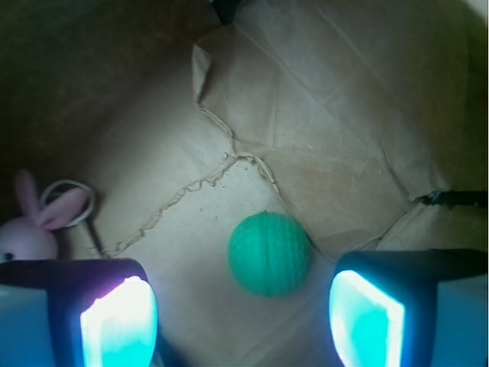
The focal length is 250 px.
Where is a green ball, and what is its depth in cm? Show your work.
Location: (269, 254)
Opposite edges: (261, 295), (277, 213)
Size in the image = sqrt((277 - 261)^2 + (295 - 213)^2) = 84 px
True size: about 4.2 cm
Depth = focal length * true size / size in the image = 250 * 4.2 / 84 = 12.5 cm
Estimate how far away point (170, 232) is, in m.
0.154
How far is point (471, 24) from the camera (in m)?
0.068
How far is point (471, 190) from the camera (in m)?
0.096
